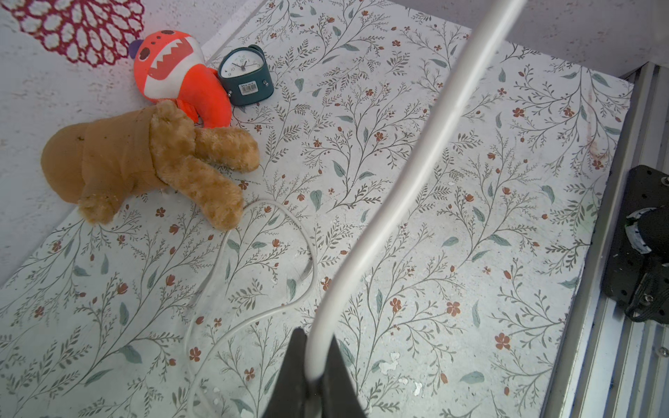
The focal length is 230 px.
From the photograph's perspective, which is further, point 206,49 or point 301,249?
point 206,49

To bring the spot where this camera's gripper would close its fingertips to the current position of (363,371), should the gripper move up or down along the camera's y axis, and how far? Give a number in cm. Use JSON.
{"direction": "down", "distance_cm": 14.2}

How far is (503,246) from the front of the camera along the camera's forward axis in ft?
1.079

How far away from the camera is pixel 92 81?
37.1 cm

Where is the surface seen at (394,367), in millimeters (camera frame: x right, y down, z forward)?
(96, 189, 292)

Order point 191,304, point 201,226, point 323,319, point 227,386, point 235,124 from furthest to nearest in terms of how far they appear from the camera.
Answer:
point 235,124 > point 201,226 > point 191,304 > point 227,386 > point 323,319

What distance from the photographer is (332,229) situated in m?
0.355

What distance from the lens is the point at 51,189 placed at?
0.387 meters

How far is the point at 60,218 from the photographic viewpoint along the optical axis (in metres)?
0.411

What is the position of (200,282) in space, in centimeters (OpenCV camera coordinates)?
(-17.4, 10.6, 34.8)

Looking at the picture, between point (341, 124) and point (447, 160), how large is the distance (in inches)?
7.18

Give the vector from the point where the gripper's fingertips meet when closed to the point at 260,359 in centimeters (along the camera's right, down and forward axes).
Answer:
(-7.6, 13.9, 21.4)

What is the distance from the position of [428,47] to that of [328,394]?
54.7cm

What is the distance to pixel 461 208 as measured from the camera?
0.350 metres

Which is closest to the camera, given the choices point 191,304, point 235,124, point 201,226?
point 191,304

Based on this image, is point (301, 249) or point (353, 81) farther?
point (353, 81)

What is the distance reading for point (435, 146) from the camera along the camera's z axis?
64 mm

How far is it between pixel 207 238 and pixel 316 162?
20.7cm

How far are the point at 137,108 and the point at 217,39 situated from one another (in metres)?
0.214

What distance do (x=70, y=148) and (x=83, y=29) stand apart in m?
0.166

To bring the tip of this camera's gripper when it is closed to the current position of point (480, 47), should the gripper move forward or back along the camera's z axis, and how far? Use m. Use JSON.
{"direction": "back", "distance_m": 0.036}

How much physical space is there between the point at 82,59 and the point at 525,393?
730 millimetres

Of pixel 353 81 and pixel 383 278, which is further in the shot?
pixel 353 81

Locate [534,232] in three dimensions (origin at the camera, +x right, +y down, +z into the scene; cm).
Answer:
(30.6, 3.5, 33.2)

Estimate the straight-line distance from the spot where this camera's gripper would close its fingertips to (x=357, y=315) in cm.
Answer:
24.2

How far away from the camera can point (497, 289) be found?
1.027 feet

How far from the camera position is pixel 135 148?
0.997 feet
